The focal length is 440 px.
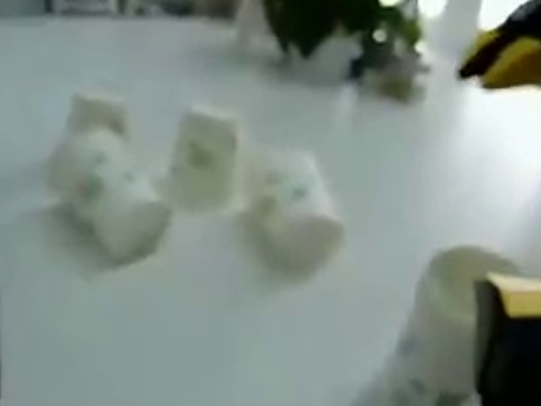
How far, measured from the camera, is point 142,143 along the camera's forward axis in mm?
480

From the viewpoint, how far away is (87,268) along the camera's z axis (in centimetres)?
29.2

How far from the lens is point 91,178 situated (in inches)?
11.62

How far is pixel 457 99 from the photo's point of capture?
1.060 m

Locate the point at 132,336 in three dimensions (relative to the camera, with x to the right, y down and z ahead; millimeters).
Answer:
(-81, 86, 253)

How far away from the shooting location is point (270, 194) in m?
0.348

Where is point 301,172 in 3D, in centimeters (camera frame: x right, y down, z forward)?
(2.5, -2.5, 36.0)

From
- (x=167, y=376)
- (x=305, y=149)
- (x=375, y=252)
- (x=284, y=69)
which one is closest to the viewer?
(x=167, y=376)

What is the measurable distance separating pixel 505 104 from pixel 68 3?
104.65 inches

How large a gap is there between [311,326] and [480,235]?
0.255 metres

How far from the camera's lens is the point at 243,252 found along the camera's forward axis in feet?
1.164

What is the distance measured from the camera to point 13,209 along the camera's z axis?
1.043 ft

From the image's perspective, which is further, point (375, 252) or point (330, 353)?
point (375, 252)

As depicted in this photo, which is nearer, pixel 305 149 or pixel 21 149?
pixel 21 149

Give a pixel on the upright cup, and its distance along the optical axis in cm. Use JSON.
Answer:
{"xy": [439, 336], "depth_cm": 19.3}

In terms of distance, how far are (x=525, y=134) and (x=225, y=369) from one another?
91.5 cm

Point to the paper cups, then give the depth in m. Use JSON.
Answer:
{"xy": [182, 182], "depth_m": 0.390}

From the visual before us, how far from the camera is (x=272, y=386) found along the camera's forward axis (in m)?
0.247

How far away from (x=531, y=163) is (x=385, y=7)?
0.429 m
